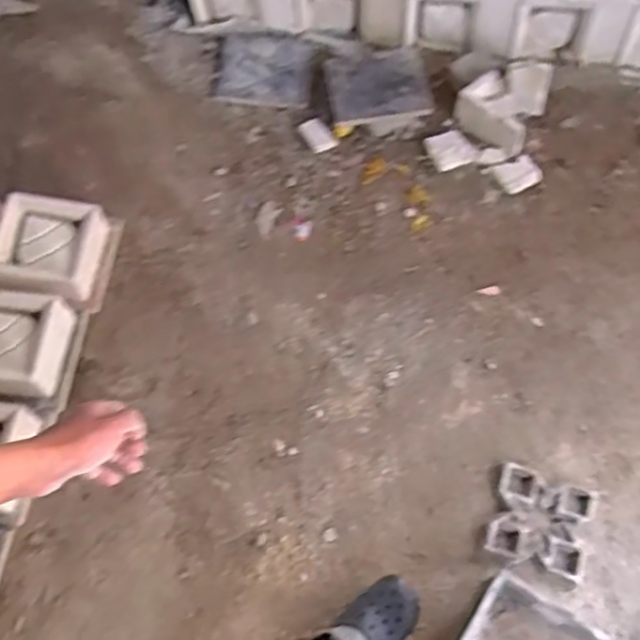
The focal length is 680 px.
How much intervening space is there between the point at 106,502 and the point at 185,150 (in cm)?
93.4

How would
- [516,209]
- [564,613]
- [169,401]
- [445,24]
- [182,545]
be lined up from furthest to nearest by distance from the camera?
[445,24]
[516,209]
[169,401]
[182,545]
[564,613]

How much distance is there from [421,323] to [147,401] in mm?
651

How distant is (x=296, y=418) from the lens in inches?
58.56

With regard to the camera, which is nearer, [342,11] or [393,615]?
[393,615]

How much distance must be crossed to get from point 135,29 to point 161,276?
30.83 inches

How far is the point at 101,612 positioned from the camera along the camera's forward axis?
1.343 metres

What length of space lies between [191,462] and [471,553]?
2.014 ft

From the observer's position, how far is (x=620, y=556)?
1300 mm

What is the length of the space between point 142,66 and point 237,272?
2.324 feet

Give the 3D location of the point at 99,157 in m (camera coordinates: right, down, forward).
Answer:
(-0.559, -0.411, 1.760)

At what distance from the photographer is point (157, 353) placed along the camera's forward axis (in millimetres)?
1578

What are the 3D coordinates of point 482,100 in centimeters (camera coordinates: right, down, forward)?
(43.0, -58.0, 180.6)

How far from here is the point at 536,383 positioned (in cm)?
148.5

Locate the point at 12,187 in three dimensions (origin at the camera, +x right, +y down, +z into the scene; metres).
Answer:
(-0.743, -0.319, 1.685)

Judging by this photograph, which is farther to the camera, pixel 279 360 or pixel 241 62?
pixel 241 62

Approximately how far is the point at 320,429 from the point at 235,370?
0.791ft

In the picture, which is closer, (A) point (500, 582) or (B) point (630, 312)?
(A) point (500, 582)

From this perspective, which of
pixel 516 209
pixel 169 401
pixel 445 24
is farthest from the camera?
pixel 445 24

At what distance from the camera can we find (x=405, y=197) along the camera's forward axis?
1763mm

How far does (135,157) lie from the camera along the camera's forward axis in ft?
5.918

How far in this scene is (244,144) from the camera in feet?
6.181

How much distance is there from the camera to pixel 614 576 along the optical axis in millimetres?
1282
